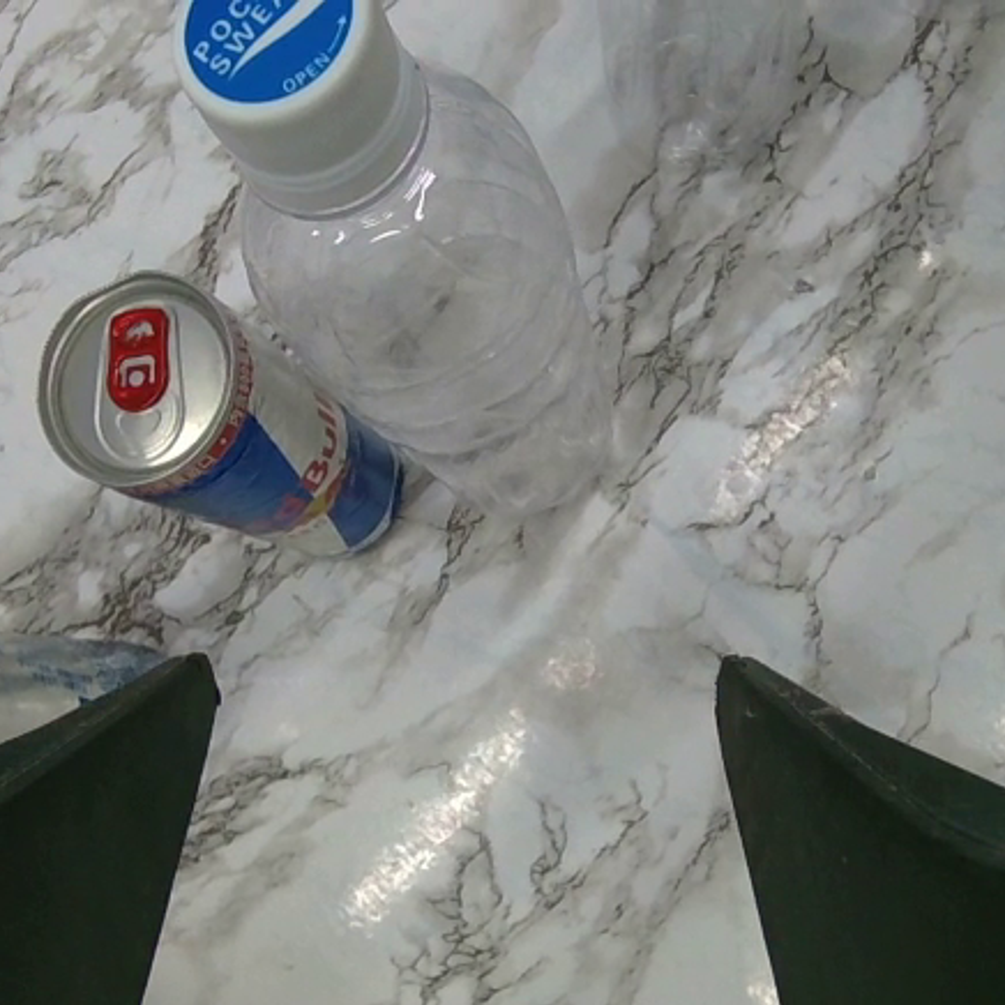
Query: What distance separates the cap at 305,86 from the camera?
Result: roughly 4.7 inches
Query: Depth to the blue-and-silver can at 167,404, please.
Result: roughly 8.1 inches
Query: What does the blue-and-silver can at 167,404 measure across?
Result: roughly 1.8 inches
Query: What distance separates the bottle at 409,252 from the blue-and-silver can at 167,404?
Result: roughly 3.3 inches
